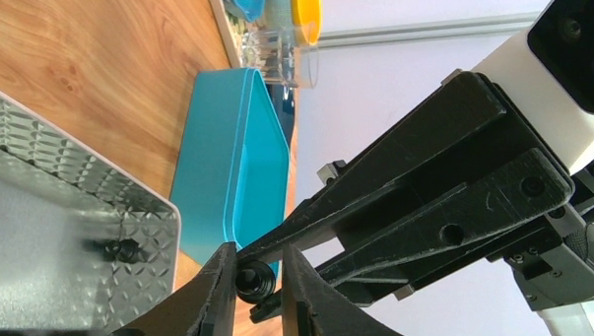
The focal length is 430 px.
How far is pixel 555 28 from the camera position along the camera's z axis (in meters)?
0.17

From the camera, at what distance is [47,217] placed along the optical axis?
217 mm

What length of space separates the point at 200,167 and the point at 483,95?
0.25 meters

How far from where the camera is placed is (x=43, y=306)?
0.693 ft

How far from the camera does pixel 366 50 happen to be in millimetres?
1023

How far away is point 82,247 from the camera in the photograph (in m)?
0.24

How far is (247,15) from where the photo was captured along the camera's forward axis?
1.610ft

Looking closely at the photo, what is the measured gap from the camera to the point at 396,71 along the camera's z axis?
99.6 cm

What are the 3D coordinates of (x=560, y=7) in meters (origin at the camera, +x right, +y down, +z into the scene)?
(0.093, -0.057, 0.162)

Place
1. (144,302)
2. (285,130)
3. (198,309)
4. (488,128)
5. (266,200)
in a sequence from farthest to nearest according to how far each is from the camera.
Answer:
(285,130) > (266,200) > (144,302) > (488,128) > (198,309)

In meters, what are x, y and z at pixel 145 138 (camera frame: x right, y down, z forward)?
(-0.119, -0.023, 0.326)

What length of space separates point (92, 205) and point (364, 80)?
83.0 centimetres

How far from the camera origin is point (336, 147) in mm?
971

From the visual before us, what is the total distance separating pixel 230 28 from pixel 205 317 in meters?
0.47

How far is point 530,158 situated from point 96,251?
0.781ft

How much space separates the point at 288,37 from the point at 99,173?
1.329 feet

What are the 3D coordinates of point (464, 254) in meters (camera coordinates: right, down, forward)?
(0.072, 0.038, 0.187)

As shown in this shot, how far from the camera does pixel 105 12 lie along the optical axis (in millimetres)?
280

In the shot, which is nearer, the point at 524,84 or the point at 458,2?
the point at 524,84

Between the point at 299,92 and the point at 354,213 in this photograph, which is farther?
the point at 299,92

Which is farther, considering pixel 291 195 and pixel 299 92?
pixel 299 92

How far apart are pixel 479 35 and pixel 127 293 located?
95.3 cm

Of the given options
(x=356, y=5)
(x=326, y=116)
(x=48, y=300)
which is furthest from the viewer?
(x=326, y=116)
